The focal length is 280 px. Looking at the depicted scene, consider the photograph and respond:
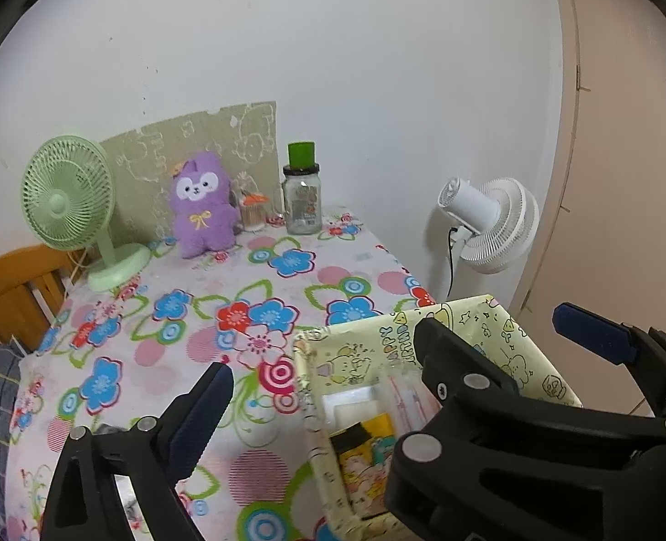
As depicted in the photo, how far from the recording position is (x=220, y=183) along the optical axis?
0.526 metres

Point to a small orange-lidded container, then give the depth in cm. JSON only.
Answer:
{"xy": [254, 210], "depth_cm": 57.6}

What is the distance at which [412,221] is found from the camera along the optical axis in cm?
82.2

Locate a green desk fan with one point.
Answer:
[70,205]

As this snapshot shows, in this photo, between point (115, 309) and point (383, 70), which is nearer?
point (115, 309)

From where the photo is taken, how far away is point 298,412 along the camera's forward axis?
254mm

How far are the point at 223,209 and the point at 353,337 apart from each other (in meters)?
0.421

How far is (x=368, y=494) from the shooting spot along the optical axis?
14.5 cm

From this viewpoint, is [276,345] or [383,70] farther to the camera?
[383,70]

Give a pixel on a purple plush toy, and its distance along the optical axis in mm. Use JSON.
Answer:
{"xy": [203, 205], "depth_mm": 499}

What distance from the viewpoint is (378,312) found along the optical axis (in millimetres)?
378

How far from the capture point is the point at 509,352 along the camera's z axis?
211mm

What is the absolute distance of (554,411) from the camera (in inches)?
1.83

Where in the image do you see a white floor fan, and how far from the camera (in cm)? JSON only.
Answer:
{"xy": [490, 223], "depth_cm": 65.0}

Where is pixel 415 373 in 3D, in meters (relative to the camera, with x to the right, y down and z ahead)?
(0.069, 0.086, 0.217)

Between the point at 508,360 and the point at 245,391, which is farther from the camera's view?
the point at 245,391

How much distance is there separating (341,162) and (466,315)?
1.754 feet

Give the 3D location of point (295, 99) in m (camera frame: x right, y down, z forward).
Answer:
(-0.088, -0.389, 0.550)

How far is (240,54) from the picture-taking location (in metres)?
0.453

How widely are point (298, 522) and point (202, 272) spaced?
1.395ft

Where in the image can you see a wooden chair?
[6,296]

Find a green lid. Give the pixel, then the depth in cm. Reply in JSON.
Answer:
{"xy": [301, 154], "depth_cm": 50.1}

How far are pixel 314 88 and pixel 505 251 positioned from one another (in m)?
0.596
